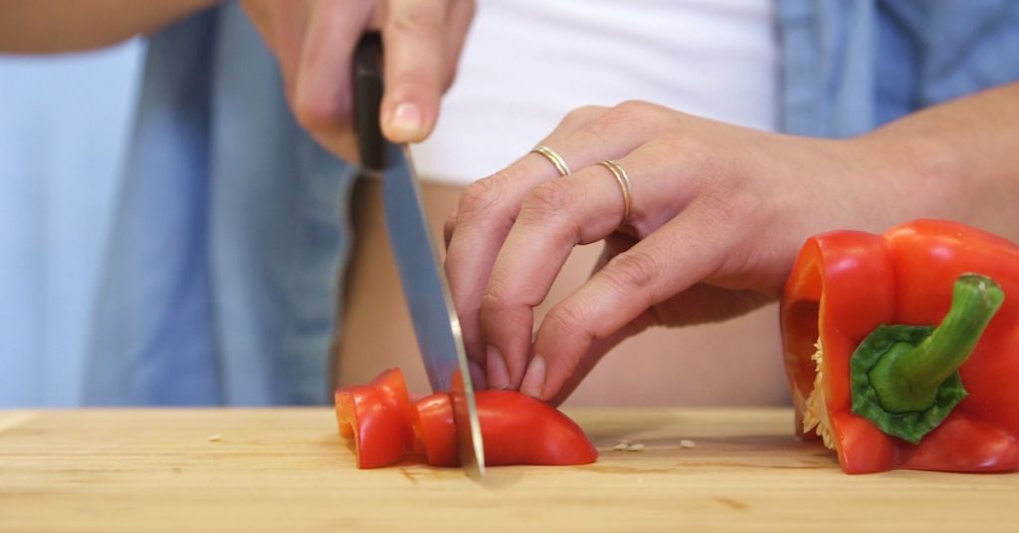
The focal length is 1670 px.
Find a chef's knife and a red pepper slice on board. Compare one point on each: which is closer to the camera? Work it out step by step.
Chef's knife: pixel (415, 254), depth ≈ 53.9 cm
Red pepper slice on board: pixel (436, 427), depth ≈ 47.6 cm
Depths: 47.6 < 53.9
Answer: red pepper slice on board
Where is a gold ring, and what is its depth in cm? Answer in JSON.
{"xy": [623, 187], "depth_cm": 49.3}
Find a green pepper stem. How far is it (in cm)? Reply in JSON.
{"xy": [937, 350], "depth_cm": 45.4}
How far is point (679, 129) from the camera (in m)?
0.518
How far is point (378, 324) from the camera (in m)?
0.730
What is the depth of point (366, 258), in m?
0.767
